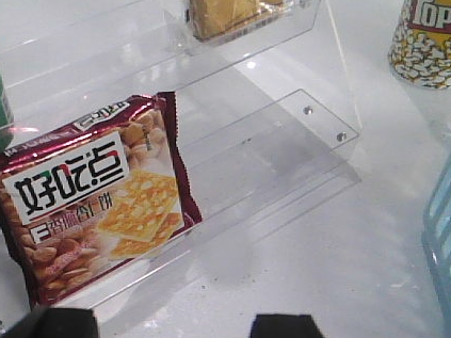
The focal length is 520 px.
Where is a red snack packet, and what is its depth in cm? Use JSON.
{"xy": [89, 195], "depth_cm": 35.1}
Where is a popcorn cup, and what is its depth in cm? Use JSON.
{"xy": [425, 52], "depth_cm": 52.9}
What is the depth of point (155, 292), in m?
0.411
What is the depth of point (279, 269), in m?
0.426
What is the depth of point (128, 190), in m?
0.368
